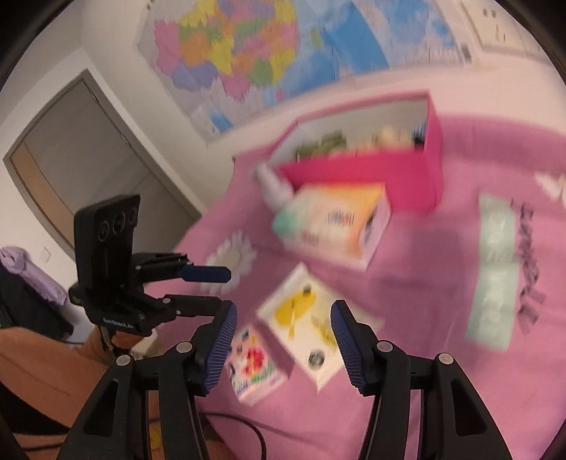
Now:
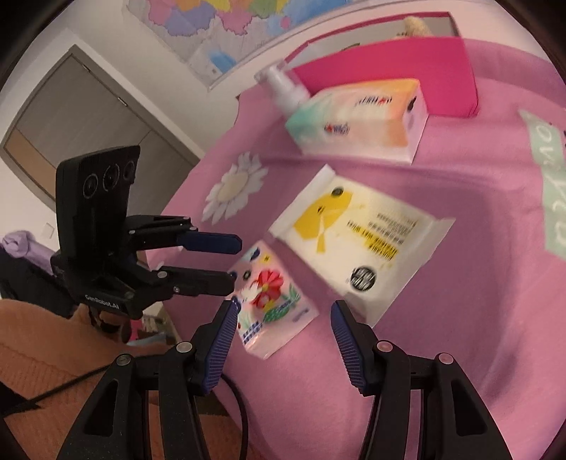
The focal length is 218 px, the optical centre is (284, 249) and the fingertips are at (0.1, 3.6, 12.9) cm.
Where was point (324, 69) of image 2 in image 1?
[306, 169]
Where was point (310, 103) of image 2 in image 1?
[292, 208]
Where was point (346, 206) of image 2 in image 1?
[311, 305]
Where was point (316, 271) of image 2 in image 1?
[287, 350]
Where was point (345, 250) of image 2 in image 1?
[307, 338]
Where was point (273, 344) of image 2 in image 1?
[257, 397]
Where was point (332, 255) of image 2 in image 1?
[298, 340]
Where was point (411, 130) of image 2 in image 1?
[368, 242]
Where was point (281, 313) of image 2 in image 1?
[262, 379]
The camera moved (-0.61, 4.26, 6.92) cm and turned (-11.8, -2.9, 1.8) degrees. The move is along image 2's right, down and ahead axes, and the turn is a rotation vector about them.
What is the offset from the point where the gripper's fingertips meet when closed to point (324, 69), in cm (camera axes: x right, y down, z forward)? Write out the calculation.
Match in image 1: (306, 169)
Lens distortion: too large to triangulate
Depth ≈ 18.2 cm
Right of the camera ≈ 4.5 cm
Down from the camera ≈ -20.4 cm
From the fingertips = (right, down, depth) - fingertips = (4.5, -20.4, 18.2) - (0.1, 3.6, 12.9) = (4.4, -24.0, 5.3) cm
Would closing now pinch that exact spot? no
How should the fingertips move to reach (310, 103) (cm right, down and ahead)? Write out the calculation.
Match in image 1: (292, 208)
Lens distortion: too large to triangulate
Depth ≈ 19.0 cm
Right of the camera ≈ 2.7 cm
Down from the camera ≈ -15.2 cm
From the fingertips = (right, down, depth) - fingertips = (2.7, -15.2, 19.0) - (0.1, 3.6, 12.9) = (2.6, -18.8, 6.1) cm
Would closing now pinch that exact spot? no
